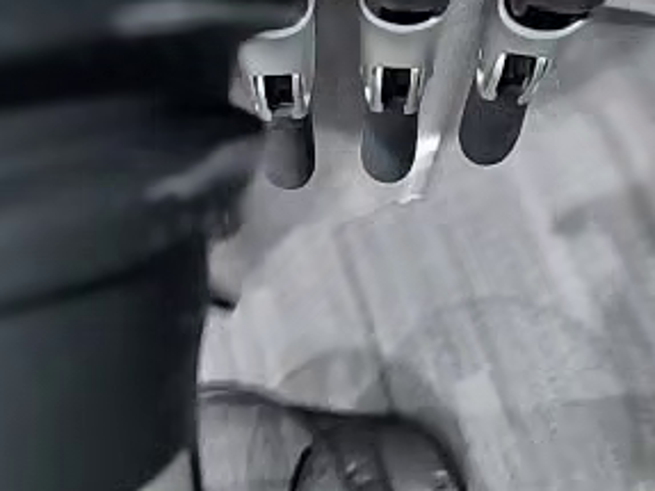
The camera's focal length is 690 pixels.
Estimate the distance between the camera and point (626,357). (in inches) Just the number.
22.0
I'm trying to figure out if point (211,222) or point (364,192) is closer to the camera. Which?
point (211,222)
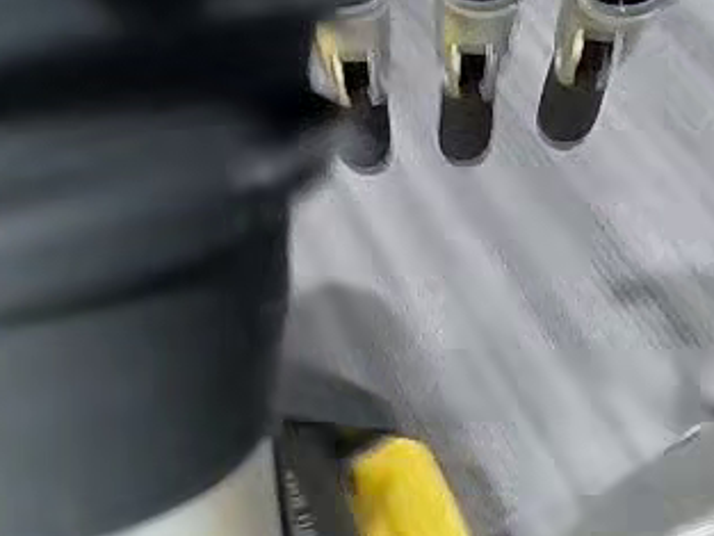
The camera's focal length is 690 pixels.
Estimate the distance between the camera and point (626,439). (in inches) Just the number.
21.4
I'm trying to figure out if point (548,256) or point (138,484) is closer to the camera. Which?
point (138,484)
